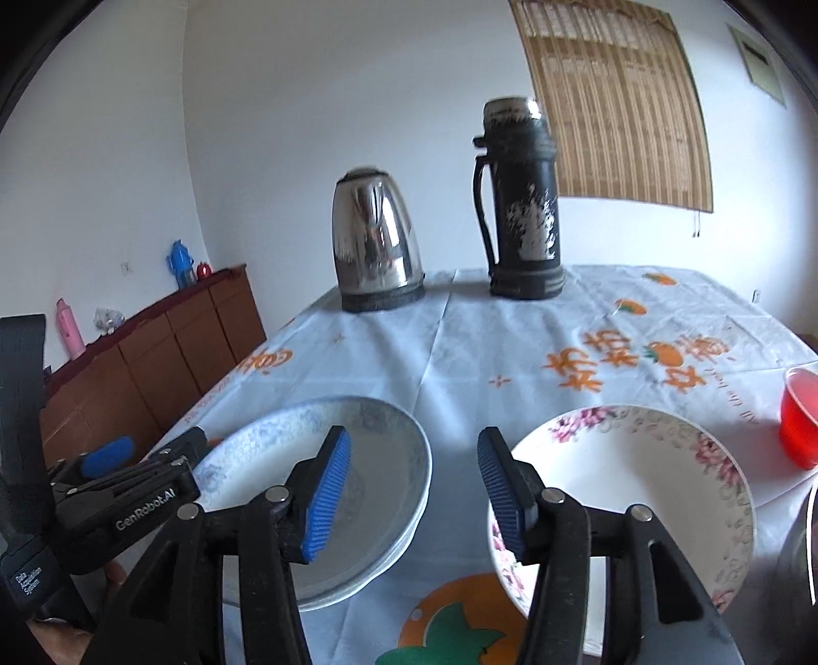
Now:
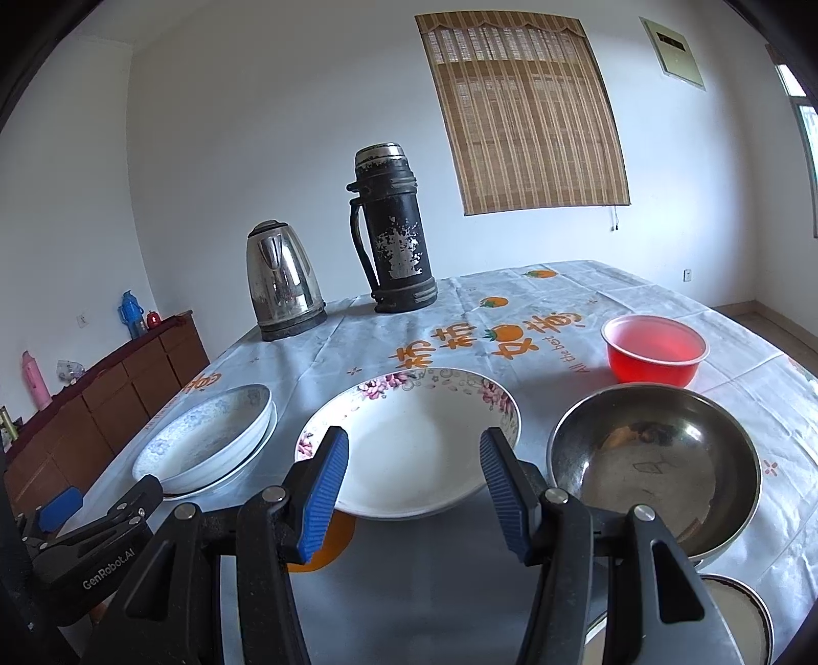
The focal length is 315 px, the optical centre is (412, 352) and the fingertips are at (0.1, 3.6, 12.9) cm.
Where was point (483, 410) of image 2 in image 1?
[697, 474]
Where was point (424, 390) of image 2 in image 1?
[623, 434]
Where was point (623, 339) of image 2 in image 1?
[802, 398]
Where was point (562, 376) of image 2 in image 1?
[738, 426]
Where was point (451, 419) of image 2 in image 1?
[661, 481]
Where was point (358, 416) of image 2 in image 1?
[549, 468]
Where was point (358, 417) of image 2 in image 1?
[549, 470]
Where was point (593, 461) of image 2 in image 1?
out of view
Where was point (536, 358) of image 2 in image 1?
[708, 396]
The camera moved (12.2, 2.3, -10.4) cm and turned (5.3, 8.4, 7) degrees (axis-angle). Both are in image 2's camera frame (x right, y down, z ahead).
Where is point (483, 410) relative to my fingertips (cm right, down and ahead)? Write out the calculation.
Match in image 1: (697, 474)
Lens distortion: too large to triangulate
Estimated depth ≈ 26.0 cm
Right of the camera ≈ 6.0 cm
Down from the camera ≈ 5.0 cm
Offset = (right, down, depth) − fingertips = (6.0, 5.0, 26.0) − (0.1, 3.6, 12.9) = (5.9, 1.4, 13.1) cm
Between the fingers? no
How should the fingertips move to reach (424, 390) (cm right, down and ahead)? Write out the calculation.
Match in image 1: (623, 434)
Lens distortion: too large to triangulate
Estimated depth ≈ 30.6 cm
Right of the camera = (x − centre x) × depth / focal length = (424 − 412) × 30.6 / 315 = 1.2 cm
Down from the camera = (y − centre y) × depth / focal length = (390 − 352) × 30.6 / 315 = 3.7 cm
Offset = (right, down, depth) − fingertips = (1.2, 3.7, 30.6) − (0.1, 3.6, 12.9) = (1.1, 0.1, 17.7) cm
Between the fingers? no
